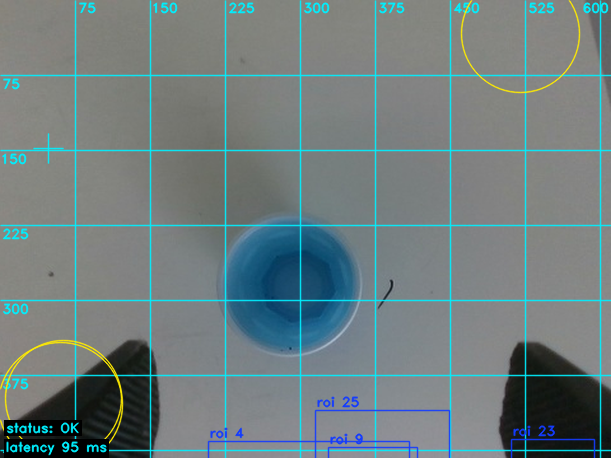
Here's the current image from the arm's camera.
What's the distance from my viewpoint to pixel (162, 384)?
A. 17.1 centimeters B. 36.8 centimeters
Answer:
B
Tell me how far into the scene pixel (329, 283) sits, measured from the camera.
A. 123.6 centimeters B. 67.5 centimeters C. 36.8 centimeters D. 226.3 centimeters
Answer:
C
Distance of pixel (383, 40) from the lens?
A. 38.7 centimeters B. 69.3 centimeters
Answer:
A
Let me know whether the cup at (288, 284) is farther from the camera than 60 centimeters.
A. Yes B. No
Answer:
B
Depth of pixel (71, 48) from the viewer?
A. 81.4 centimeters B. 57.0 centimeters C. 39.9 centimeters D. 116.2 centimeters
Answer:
C
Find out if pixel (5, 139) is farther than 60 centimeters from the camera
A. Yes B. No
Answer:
B
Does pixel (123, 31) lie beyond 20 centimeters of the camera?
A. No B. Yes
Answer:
B
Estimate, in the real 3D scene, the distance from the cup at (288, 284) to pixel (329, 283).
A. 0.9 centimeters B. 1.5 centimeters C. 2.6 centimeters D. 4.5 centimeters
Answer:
C
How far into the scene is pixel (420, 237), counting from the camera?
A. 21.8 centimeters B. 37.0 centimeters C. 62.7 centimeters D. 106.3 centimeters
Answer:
B
